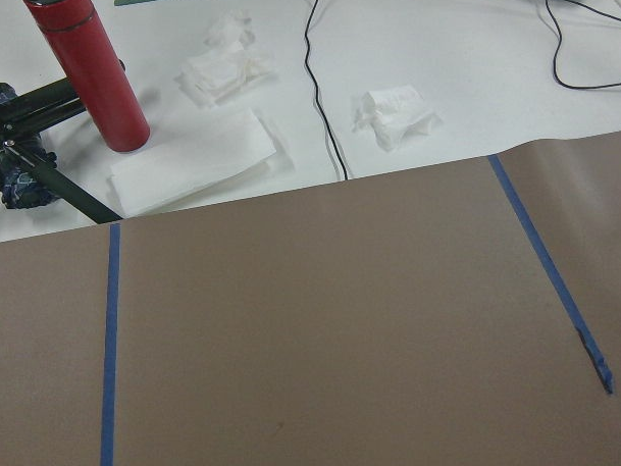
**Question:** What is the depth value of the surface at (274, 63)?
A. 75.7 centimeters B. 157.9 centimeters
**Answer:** A

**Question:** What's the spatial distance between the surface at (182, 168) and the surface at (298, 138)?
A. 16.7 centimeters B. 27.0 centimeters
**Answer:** A

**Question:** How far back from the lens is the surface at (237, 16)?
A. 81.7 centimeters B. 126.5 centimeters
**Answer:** A

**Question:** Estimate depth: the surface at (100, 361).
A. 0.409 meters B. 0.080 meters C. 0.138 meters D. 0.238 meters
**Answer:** A

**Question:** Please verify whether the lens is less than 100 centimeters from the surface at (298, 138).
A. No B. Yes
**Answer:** B

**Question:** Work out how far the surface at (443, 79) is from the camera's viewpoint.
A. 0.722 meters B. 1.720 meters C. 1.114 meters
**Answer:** A

